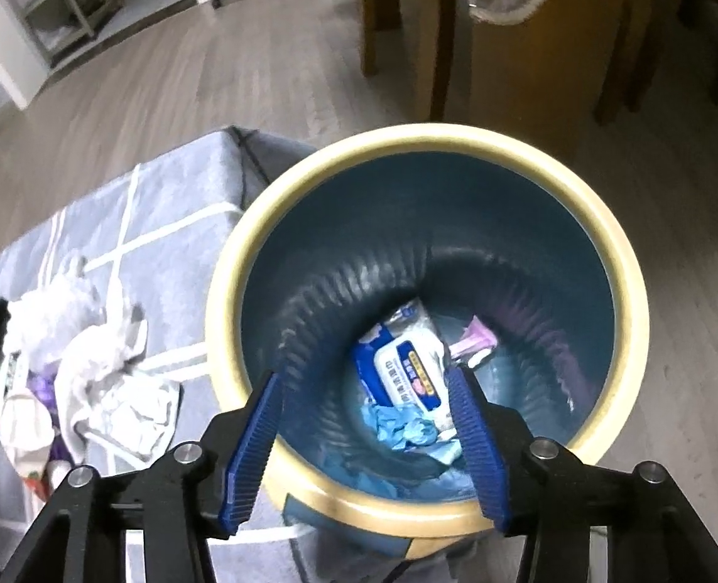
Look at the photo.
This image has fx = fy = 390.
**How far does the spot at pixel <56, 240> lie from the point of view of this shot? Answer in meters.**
0.339 m

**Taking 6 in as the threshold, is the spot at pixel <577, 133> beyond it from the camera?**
Yes

